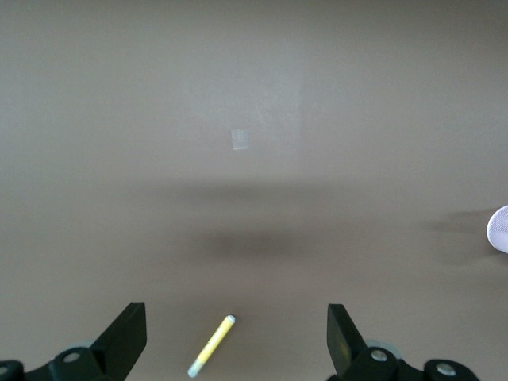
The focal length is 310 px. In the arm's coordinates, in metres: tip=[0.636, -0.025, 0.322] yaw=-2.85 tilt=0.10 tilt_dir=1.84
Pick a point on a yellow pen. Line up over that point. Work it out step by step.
Yellow pen: pixel (228, 321)
Spot straight below the gripper: (250, 193)
Offset right in the picture ≈ -0.042 m
Offset up in the picture ≈ -0.216 m
Picture right, in the arm's axes = (cos(yaw), sin(yaw)) = (cos(-2.85), sin(-2.85)) = (-0.958, -0.287)
Picture up, in the arm's axes = (-sin(yaw), cos(yaw)) = (0.287, -0.958)
Move = offset right × picture right + offset up × picture up = -0.042 × (-0.958, -0.287) + (-0.216) × (0.287, -0.958) = (-0.022, 0.219) m
Goal = tip + move = (0.636, -0.025) + (-0.022, 0.219) = (0.614, 0.194) m
Distance to move = √((-0.022)² + 0.219²) = 0.220 m
Lined up already (within 0.02 m)? 0.220 ≥ 0.02, so no
